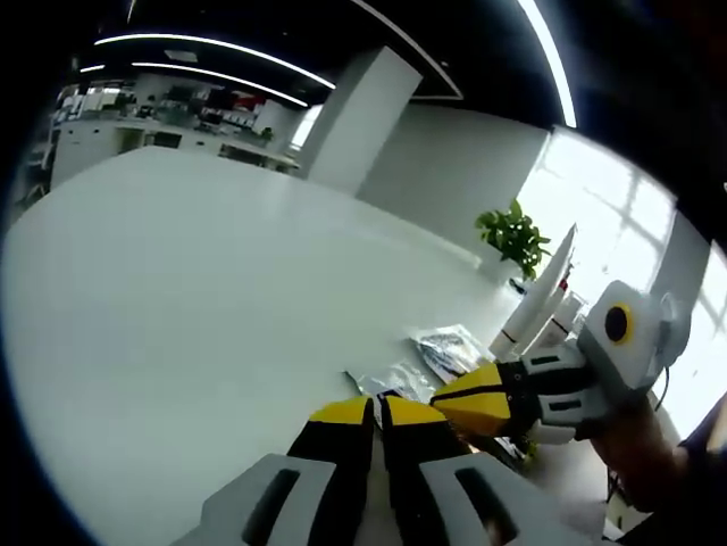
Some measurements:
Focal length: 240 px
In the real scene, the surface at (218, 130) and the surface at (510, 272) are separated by 4.9 meters, point to point.
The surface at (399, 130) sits 3.1 meters from the camera.
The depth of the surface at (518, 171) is 2.0 meters.
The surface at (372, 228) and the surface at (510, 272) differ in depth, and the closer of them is the surface at (372, 228).
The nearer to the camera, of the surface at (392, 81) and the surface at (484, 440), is the surface at (484, 440).
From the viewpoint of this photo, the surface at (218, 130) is 3.0 meters away.
